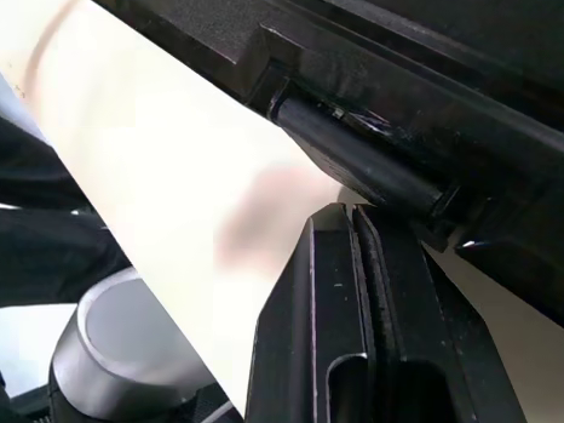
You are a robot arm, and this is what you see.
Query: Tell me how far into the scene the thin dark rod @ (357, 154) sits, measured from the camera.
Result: 7 cm
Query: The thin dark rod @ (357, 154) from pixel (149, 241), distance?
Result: 8 cm
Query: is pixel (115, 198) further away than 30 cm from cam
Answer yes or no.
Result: no
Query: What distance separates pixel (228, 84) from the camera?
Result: 8 cm
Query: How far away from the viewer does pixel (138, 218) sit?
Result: 14 cm
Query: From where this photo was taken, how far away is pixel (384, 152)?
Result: 7 cm
